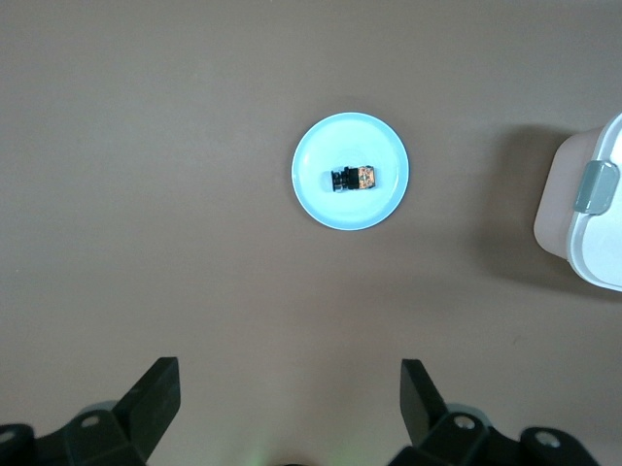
- Could a parallel gripper set to 8cm close around the blue plate? True or false?
- False
